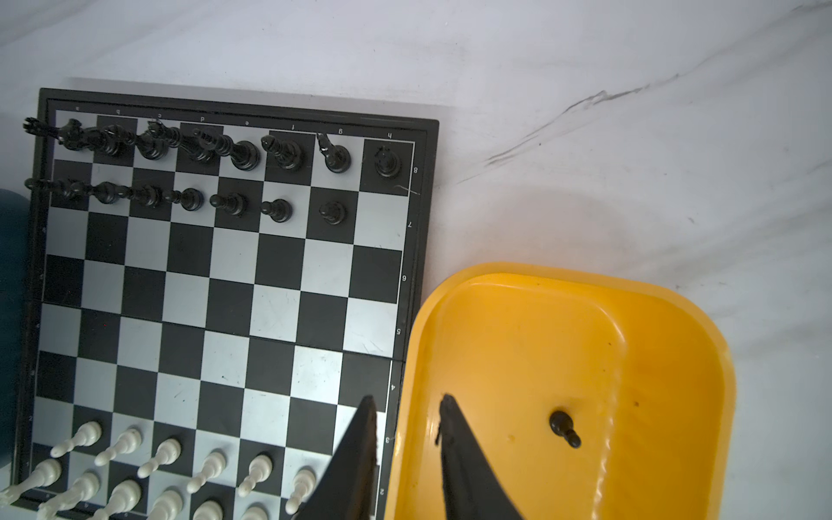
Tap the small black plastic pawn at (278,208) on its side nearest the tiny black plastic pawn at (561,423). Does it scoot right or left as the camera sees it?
left
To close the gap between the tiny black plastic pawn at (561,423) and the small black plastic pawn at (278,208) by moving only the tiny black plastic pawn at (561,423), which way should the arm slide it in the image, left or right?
left
